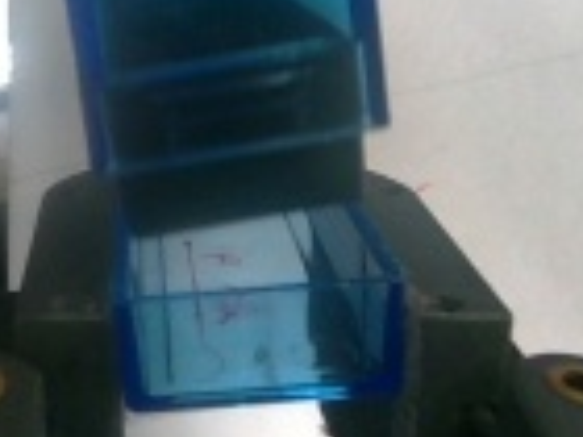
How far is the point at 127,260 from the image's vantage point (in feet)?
0.28

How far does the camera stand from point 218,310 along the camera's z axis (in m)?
0.08

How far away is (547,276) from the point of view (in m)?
0.24

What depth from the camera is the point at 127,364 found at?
0.08m

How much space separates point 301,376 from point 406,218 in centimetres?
2.0

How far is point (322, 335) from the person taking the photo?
80 millimetres

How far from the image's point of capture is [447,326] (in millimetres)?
75

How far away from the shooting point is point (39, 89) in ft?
0.99

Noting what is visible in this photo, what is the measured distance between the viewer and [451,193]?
25.9cm

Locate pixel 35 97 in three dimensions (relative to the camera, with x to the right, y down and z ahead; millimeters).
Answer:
(-88, -41, 299)

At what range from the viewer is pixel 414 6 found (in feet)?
1.01

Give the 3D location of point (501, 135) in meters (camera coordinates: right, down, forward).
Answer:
(0.058, -0.024, 0.271)

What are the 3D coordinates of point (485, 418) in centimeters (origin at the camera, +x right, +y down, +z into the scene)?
(1.5, 1.6, 7.8)

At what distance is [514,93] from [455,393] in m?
0.21

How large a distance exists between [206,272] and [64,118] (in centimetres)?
22.1

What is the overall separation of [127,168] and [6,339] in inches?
0.72
